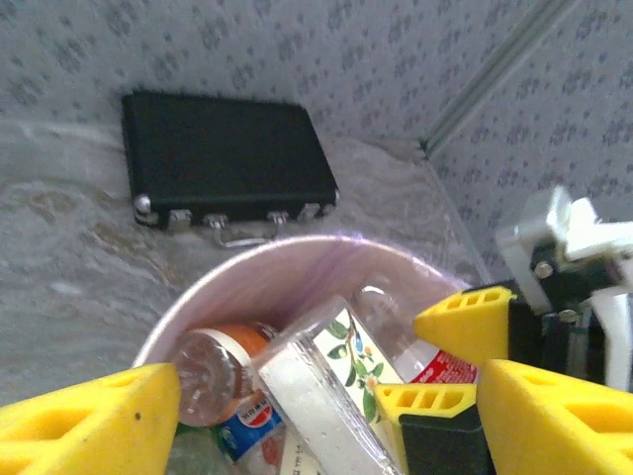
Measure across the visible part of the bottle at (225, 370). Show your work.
Real size: about 5.3 cm
Edge pixels: (219, 325), (232, 413)
Apparent size = sqrt((232 - 219)^2 + (413 - 325)^2) = 89 px
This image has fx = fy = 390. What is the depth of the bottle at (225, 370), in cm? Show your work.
Distance from the camera = focal length * real size / apparent size = 390 * 5.3 / 89 = 23.2 cm
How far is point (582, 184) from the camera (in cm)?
66.4
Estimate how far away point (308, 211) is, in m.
0.605
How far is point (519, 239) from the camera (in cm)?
14.7
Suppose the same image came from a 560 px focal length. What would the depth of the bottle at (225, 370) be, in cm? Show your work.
Distance from the camera = focal length * real size / apparent size = 560 * 5.3 / 89 = 33.3 cm
